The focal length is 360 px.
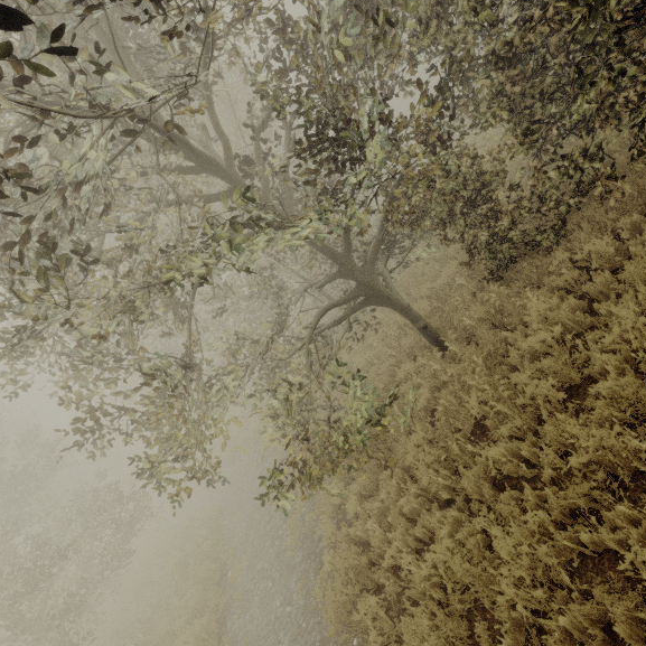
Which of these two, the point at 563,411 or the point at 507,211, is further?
the point at 507,211

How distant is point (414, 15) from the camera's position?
542cm

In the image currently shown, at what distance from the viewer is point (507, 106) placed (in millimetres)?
4937

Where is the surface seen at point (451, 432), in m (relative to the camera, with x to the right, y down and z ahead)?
(2.12, 1.80, 5.98)

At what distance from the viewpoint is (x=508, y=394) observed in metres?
5.22

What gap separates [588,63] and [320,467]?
5.38 m

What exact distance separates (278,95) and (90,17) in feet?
12.0

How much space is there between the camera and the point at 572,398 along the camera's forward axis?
4.75 m

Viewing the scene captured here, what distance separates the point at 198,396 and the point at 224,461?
14844 mm

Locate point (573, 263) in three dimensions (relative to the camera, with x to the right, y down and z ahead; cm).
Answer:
(436, -104, 624)

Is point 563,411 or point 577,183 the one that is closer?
point 563,411

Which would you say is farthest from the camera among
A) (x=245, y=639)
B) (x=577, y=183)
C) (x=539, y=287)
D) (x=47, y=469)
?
(x=47, y=469)

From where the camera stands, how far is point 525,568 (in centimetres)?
366

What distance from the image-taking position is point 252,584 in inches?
345

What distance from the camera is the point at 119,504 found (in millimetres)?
14949

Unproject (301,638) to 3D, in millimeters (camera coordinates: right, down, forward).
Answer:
(-365, 5379, 6244)

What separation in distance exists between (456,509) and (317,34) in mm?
5921

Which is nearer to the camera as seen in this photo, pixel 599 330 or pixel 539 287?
pixel 599 330

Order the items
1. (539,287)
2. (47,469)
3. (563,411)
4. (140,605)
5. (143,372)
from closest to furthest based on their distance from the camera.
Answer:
(143,372) → (563,411) → (539,287) → (140,605) → (47,469)

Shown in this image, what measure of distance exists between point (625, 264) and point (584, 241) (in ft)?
2.43

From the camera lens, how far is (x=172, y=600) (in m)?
11.1

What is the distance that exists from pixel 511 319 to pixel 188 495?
19.4 ft

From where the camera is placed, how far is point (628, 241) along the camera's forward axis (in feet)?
18.2
